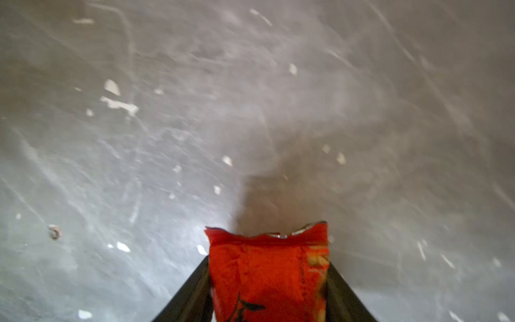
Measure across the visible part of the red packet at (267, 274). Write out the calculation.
Real size ≈ 5.0 cm
Opposite edges: (210, 277), (327, 271)
Size in pixels = √((327 − 210)² + (277 − 271)²) = 117 px
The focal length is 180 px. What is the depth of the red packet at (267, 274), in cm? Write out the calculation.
Depth = focal length × real size / size in pixels = 180 × 5.0 / 117 = 7.7 cm
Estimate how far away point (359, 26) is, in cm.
9.5
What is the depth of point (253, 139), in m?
0.11
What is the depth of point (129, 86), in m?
0.11
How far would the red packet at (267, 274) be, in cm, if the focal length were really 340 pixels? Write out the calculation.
Depth = focal length × real size / size in pixels = 340 × 5.0 / 117 = 14.5 cm
